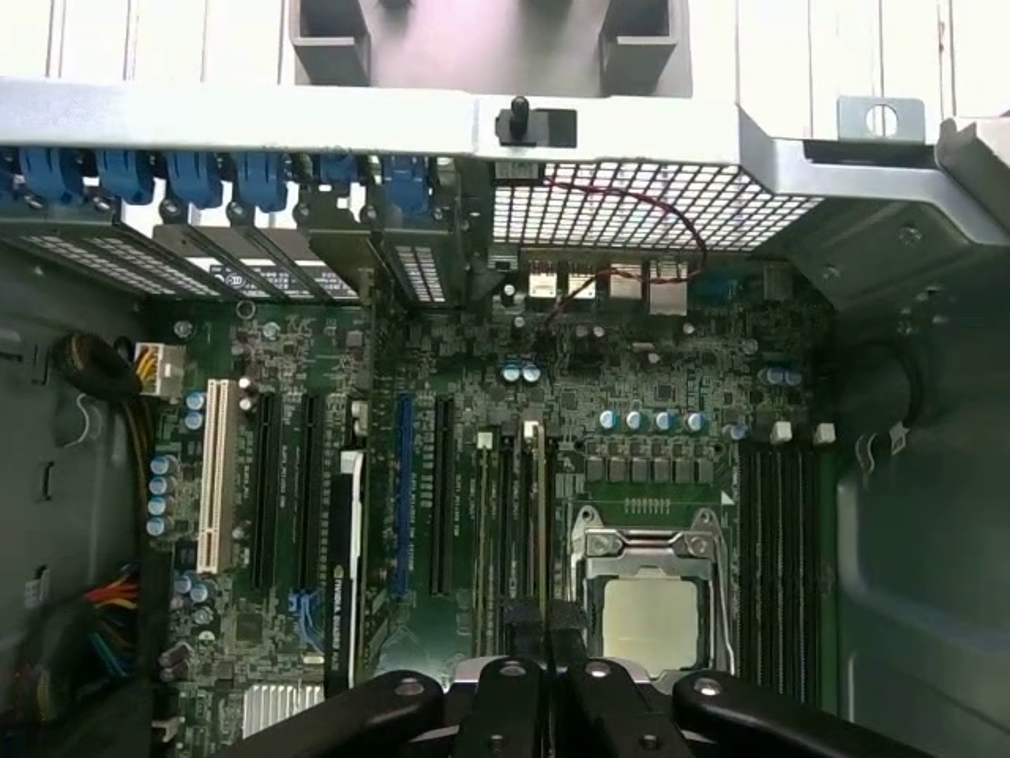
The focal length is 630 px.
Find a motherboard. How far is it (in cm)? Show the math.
Pixel: (467, 485)
Edges: (149, 533), (828, 476)
Size in the image = √((828 − 149)² + (533 − 476)²) = 681 px
True size ≈ 31.4 cm
Distance from the camera = focal length × true size ÷ size in the image = 630 × 31.4 ÷ 681 = 29.0 cm
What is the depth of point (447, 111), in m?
0.15
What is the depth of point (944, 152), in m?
0.17
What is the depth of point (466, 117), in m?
0.15
